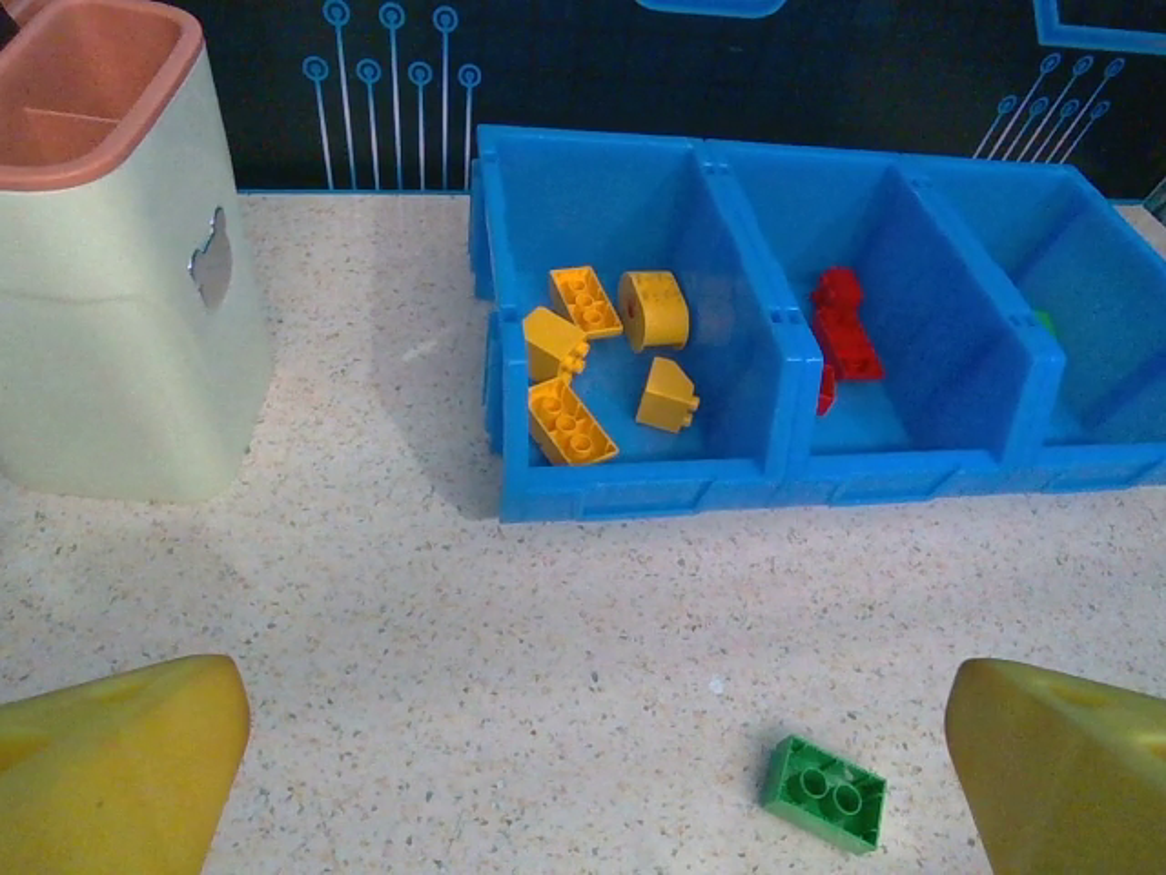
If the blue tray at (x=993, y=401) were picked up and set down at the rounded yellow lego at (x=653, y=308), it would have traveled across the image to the left.
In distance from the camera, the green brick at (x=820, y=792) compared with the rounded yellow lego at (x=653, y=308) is closer.
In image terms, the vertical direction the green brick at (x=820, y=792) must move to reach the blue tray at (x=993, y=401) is up.
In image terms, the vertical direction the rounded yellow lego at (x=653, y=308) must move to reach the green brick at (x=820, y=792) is down.
